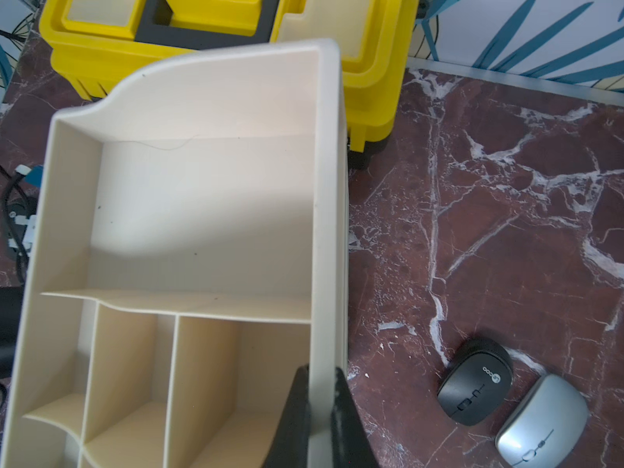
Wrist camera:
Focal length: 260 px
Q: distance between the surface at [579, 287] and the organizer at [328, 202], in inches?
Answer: About 16.2 in.
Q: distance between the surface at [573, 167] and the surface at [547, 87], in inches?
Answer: About 4.4 in.
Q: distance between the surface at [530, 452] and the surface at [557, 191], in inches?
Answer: About 11.6 in.
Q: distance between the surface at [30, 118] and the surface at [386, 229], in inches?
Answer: About 25.5 in.
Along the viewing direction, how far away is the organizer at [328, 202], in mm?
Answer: The camera is 87 mm from the organizer at [328, 202].
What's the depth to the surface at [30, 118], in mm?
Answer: Approximately 479 mm.
